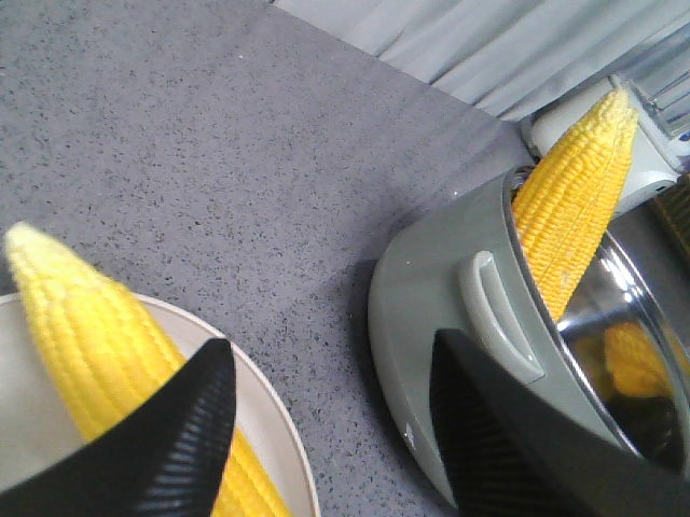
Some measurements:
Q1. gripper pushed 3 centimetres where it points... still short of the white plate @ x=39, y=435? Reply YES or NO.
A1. YES

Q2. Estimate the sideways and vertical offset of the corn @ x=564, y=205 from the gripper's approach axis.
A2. 15.0 centimetres to the right, 3.2 centimetres down

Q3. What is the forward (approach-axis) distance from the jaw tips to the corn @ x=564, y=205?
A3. 21.6 centimetres

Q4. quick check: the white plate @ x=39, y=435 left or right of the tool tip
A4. left

